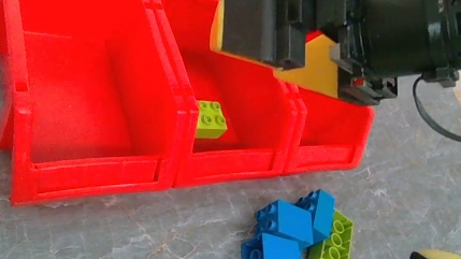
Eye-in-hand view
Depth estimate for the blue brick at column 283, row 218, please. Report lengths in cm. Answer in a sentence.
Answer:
Measured from the camera, the blue brick at column 283, row 218 is 36.9 cm away.
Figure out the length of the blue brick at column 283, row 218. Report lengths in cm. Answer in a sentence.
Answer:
Physically, the blue brick at column 283, row 218 is about 5.0 cm in length.
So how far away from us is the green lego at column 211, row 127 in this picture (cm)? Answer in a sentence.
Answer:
The camera is separated from the green lego at column 211, row 127 by 39.9 cm.
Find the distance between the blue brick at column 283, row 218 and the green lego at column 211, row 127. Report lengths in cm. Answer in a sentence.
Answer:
The actual distance between the blue brick at column 283, row 218 and the green lego at column 211, row 127 is close to 10.5 cm.
